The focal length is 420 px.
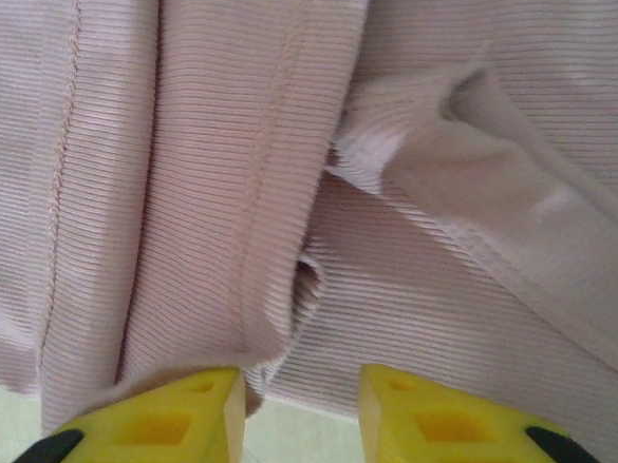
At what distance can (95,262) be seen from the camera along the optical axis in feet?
0.376

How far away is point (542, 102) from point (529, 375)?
0.064 metres

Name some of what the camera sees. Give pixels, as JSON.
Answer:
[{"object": "folded hem", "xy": [278, 239]}]

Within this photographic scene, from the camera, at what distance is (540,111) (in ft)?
0.313

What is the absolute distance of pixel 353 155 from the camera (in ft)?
0.316

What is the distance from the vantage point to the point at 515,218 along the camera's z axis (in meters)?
0.096

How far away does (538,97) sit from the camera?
0.095m

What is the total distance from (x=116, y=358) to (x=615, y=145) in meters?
0.138

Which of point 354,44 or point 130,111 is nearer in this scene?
point 354,44

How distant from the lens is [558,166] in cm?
9.4

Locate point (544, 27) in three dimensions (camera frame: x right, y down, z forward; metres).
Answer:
(0.052, -0.046, 0.094)

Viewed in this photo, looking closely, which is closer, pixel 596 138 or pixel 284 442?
pixel 596 138

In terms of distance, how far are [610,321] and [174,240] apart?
0.106 metres

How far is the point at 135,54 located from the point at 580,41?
10.8 cm

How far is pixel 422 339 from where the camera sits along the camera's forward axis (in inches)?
4.22

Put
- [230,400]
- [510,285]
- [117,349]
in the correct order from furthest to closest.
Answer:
[117,349]
[510,285]
[230,400]

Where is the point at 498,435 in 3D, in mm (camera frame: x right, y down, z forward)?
(28, 30, 62)

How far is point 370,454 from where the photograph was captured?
81 mm
